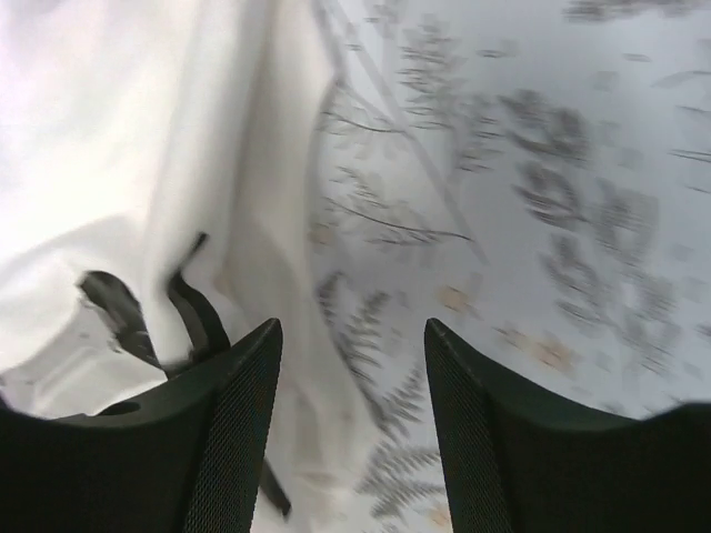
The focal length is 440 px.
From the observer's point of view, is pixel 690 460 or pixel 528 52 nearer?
pixel 690 460

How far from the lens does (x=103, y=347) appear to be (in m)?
0.185

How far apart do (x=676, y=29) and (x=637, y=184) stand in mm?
43

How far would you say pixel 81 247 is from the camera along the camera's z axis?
16.2 centimetres

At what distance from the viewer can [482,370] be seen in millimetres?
96

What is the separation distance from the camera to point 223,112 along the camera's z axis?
13.4cm

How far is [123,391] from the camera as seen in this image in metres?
0.197

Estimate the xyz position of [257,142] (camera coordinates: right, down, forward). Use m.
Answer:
(-0.039, -0.051, 0.172)

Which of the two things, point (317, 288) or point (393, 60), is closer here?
point (393, 60)

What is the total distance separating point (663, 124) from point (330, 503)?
0.703ft

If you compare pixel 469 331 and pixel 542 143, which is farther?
pixel 469 331

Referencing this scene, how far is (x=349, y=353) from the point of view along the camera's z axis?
7.44 inches

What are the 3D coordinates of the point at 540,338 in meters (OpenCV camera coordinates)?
(0.068, 0.025, 0.160)

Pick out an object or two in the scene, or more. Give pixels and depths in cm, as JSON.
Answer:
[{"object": "white shirt", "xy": [144, 144], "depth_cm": 15.5}]

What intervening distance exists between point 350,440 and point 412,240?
102 millimetres

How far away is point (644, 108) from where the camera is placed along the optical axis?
129 mm

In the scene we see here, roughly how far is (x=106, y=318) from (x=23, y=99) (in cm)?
8.9

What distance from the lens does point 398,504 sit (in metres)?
0.207
